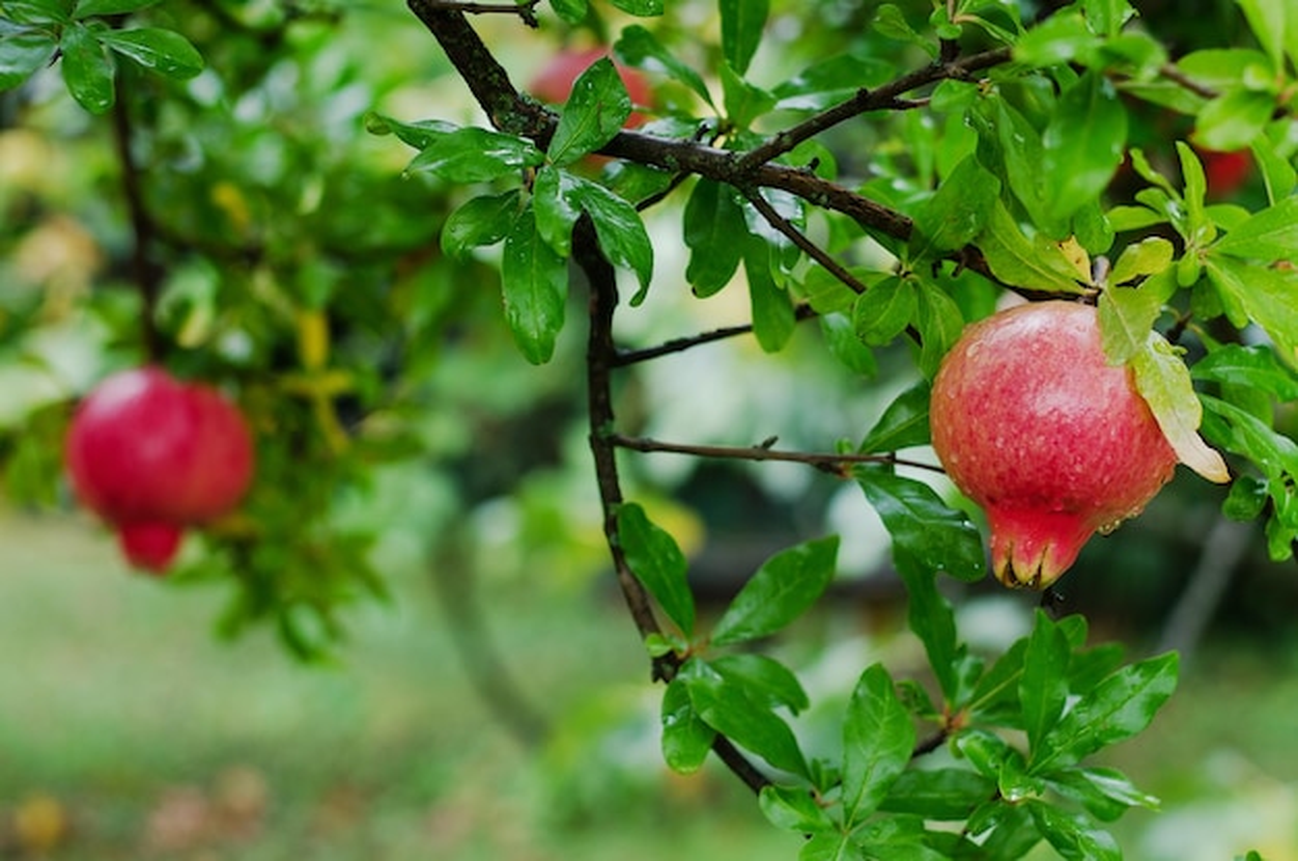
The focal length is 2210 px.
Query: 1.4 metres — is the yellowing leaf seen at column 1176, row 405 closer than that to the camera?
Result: Yes
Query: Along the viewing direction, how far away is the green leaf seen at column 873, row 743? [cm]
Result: 73.4
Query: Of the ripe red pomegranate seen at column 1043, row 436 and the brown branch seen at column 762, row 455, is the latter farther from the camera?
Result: Yes
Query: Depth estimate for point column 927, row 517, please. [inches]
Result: 29.5
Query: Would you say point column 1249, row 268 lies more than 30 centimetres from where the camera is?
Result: Yes
